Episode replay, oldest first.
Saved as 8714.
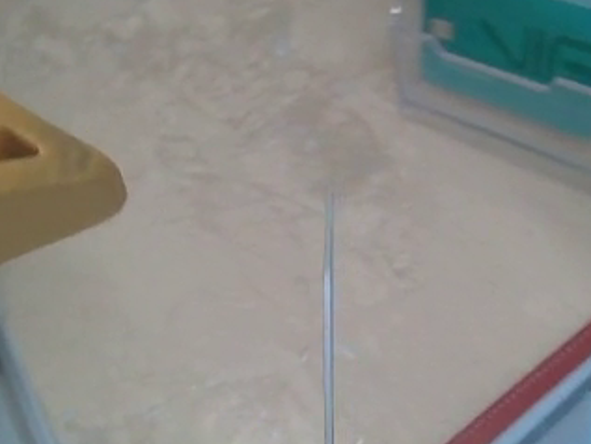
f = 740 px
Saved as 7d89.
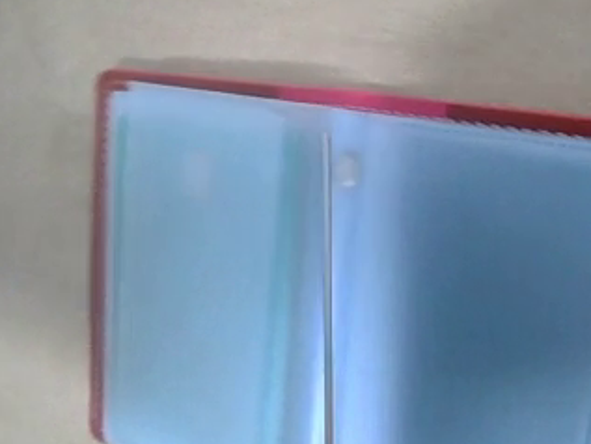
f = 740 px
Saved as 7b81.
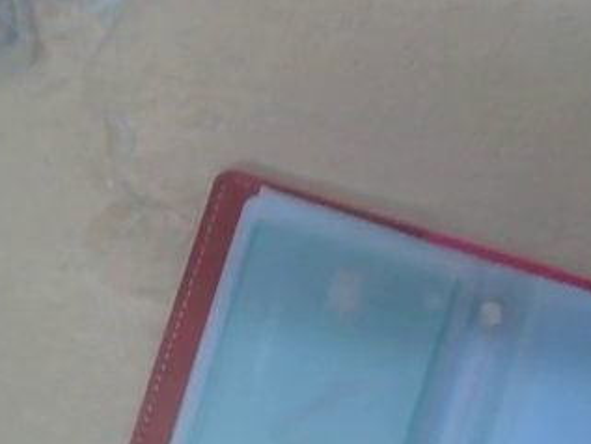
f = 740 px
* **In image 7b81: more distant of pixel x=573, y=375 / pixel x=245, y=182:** Pixel x=245, y=182
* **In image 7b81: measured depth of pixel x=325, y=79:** 20.3 cm
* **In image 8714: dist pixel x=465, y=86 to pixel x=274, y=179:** 10.6 cm
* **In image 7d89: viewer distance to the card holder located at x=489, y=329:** 13.1 cm
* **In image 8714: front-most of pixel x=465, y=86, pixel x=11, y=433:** Pixel x=465, y=86
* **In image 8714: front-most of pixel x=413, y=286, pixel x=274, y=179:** Pixel x=413, y=286
